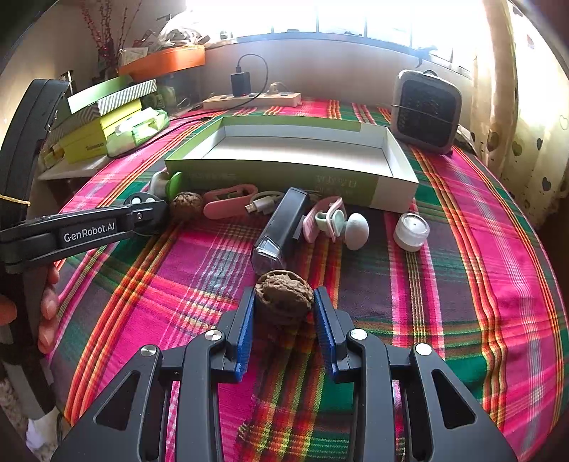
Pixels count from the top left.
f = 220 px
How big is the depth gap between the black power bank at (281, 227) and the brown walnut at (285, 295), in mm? 33 mm
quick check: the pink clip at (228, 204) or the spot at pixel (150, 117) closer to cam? The pink clip at (228, 204)
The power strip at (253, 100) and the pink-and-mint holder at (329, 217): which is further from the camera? The power strip
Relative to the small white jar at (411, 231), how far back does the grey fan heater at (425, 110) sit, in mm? 100 mm
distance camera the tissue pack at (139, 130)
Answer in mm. 317 mm
